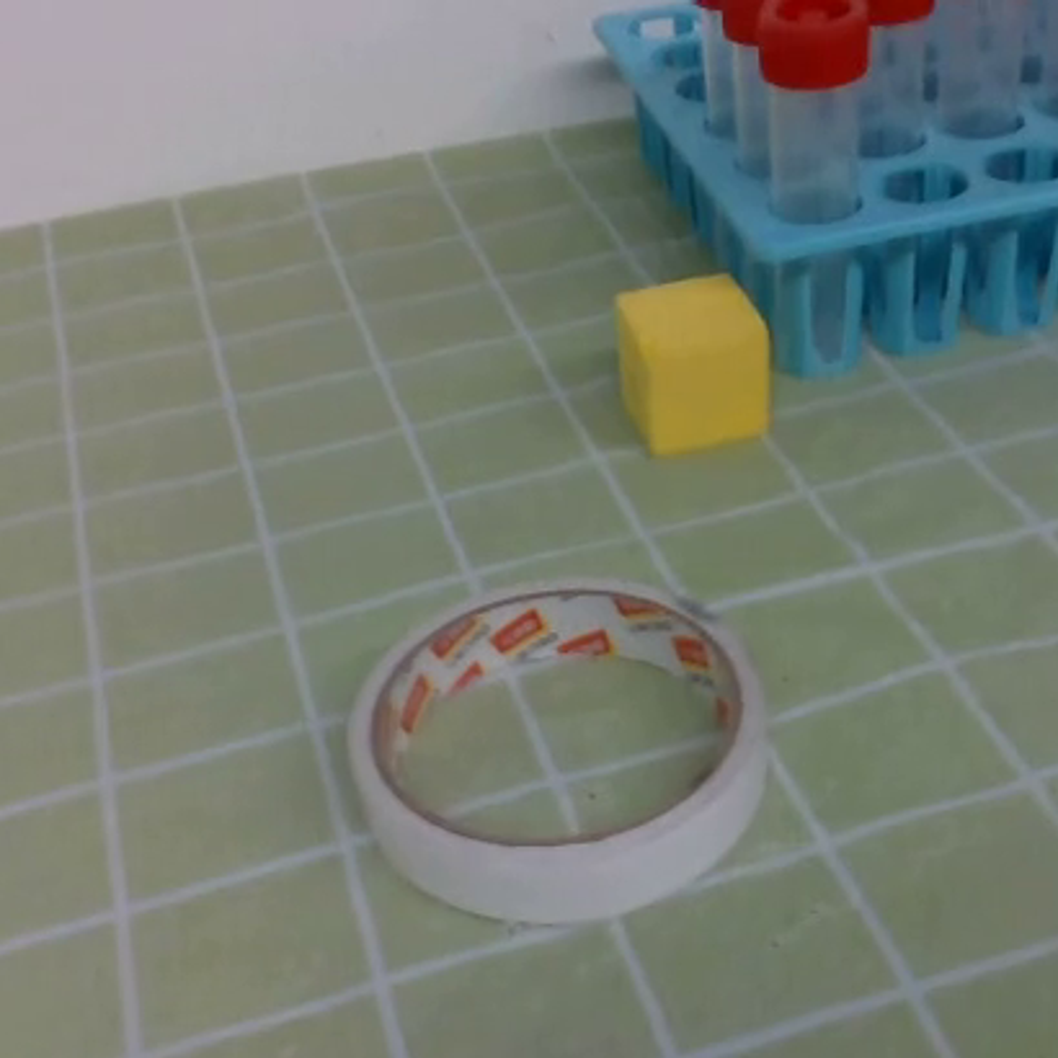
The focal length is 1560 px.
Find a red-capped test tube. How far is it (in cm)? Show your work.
Position in the image: (814, 39)
Endpoints: (770, 110), (858, 110)
Span in pixels = 858 - 770 = 88 px
True span: about 2.4 cm
Distance = focal length * true span / span in pixels = 1560 * 2.4 / 88 = 42.5 cm
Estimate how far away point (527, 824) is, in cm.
33.7
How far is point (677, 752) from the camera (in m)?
0.35
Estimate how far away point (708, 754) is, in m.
0.35
